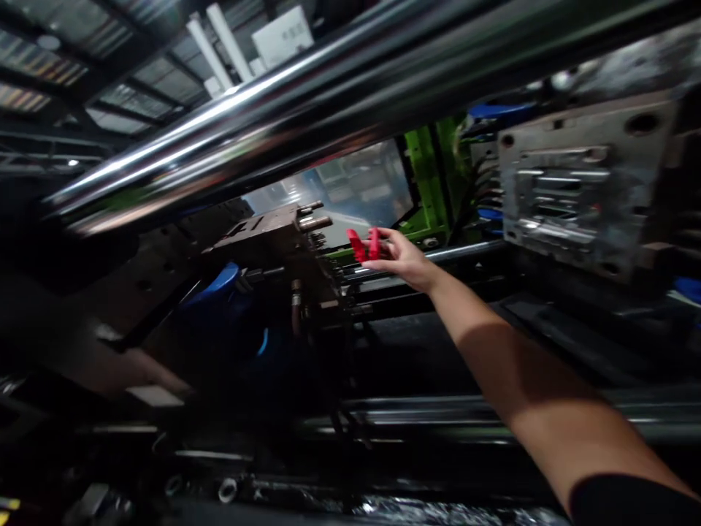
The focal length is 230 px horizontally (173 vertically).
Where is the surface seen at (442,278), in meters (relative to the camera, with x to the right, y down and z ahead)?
(0.121, 0.028, 0.398)

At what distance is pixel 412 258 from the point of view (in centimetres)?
41.4

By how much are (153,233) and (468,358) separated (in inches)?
19.87

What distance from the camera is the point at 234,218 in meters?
0.59

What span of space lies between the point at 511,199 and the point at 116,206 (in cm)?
77.3

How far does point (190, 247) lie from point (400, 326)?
99.3cm

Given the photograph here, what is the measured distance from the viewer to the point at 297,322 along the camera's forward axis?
0.37m

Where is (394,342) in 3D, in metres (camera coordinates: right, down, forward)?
(0.159, 0.427, 1.067)

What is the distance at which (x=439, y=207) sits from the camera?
3.975ft

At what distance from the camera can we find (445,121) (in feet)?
3.20

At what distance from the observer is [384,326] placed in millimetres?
1139

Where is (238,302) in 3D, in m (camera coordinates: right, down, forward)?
(-0.181, 0.089, 0.347)

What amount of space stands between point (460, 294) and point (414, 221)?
0.93 meters

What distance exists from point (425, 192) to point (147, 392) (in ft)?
4.12

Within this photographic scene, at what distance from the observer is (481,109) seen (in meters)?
0.66

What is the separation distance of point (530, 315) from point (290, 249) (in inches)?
38.24

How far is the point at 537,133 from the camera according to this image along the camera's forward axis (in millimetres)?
531

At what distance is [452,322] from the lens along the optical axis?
399 mm

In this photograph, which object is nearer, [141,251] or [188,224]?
[141,251]
